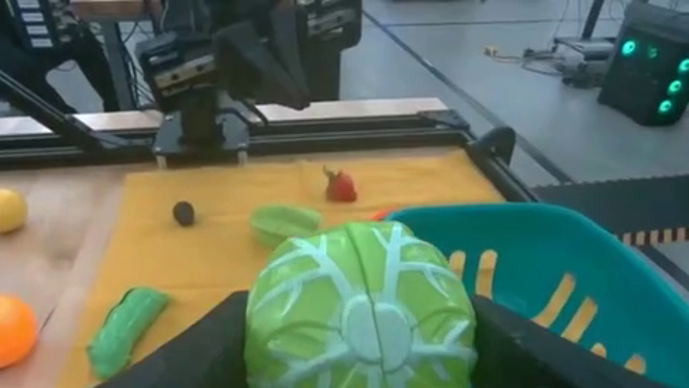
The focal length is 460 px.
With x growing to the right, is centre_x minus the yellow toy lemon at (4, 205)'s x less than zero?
no

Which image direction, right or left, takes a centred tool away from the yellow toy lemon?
right

